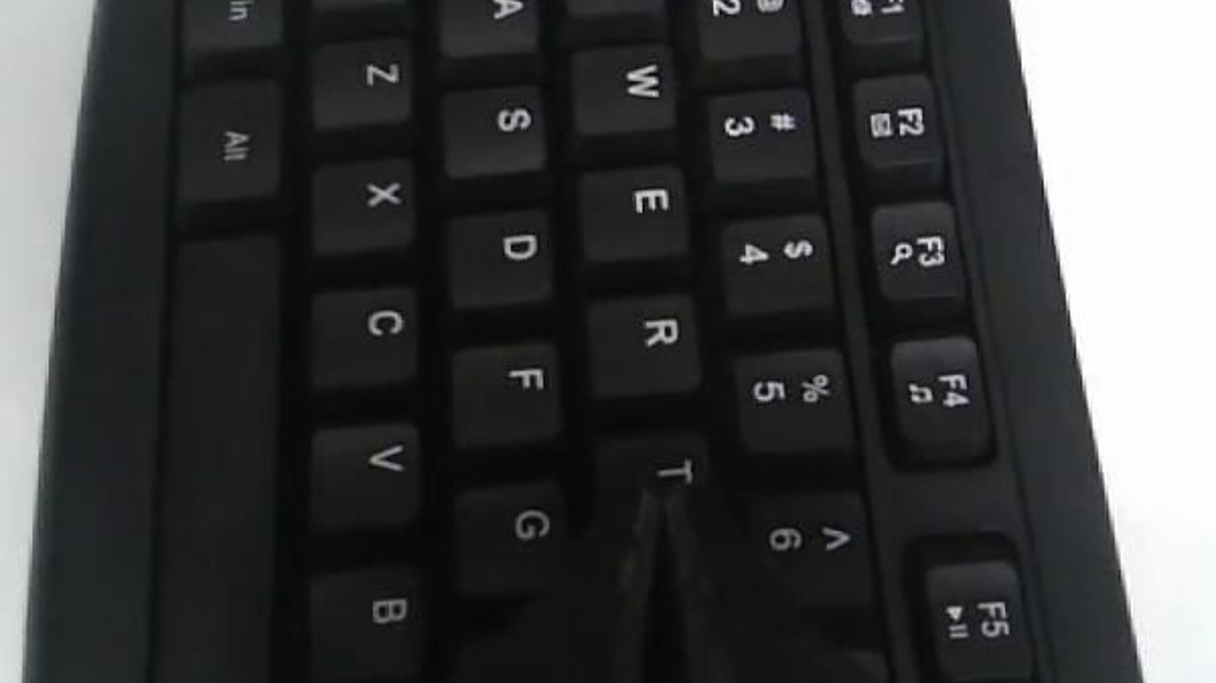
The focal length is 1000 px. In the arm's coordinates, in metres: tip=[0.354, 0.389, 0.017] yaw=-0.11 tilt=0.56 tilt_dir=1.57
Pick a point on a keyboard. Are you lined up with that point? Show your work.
Keyboard: pixel (509, 254)
Where the gripper would land: (661, 611)
Gap right in the image: about -0.021 m
Gap up in the image: about 0.047 m
Image right, in the arm's axes = (cos(yaw), sin(yaw)) = (cos(-0.11), sin(-0.11)) = (0.994, -0.110)
Image up, in the arm's axes = (-sin(yaw), cos(yaw)) = (0.110, 0.994)
Move = gap right * image right + gap up * image up = -0.021 * (0.994, -0.110) + 0.047 * (0.110, 0.994) = (-0.016, 0.049) m
Target = tip + move = (0.354, 0.389) + (-0.016, 0.049) = (0.338, 0.438) m
Distance to move = sqrt((-0.016)^2 + 0.049^2) = 0.052 m
Lined up (within 0.02 m)? 0.052 >= 0.02, so no
